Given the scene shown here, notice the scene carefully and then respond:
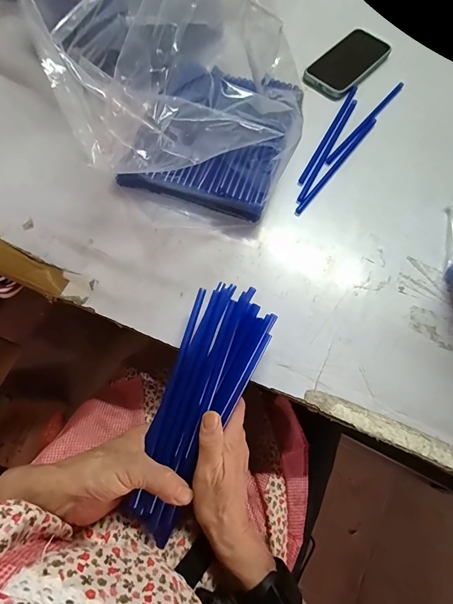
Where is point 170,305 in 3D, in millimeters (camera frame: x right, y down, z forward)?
(-68, 5, 398)

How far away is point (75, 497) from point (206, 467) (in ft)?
0.351

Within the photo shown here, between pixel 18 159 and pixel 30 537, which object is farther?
pixel 18 159

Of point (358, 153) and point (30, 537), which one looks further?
point (358, 153)

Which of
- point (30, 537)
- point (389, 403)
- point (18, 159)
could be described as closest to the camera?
point (30, 537)

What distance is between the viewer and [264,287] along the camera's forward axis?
0.411m

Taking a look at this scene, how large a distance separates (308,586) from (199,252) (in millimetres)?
1084

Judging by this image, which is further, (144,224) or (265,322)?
(144,224)

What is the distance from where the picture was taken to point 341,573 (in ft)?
3.118

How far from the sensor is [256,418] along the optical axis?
0.518m

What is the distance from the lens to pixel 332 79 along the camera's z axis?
53.9 centimetres

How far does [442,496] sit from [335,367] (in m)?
0.960

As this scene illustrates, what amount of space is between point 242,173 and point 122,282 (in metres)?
0.204

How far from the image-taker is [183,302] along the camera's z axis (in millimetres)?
399

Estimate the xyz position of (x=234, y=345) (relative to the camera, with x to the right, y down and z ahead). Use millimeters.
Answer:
(8, 43, 329)

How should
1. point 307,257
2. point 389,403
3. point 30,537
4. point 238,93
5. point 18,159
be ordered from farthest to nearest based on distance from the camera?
1. point 18,159
2. point 307,257
3. point 389,403
4. point 238,93
5. point 30,537

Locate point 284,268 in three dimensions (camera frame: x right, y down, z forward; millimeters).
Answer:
(75, -43, 424)

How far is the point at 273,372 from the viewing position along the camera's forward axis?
1.233 feet

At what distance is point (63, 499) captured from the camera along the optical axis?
10.32 inches

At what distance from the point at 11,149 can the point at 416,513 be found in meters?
1.348

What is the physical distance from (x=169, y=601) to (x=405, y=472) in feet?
3.622

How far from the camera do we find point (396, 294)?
415mm

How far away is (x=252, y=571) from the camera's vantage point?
0.907ft
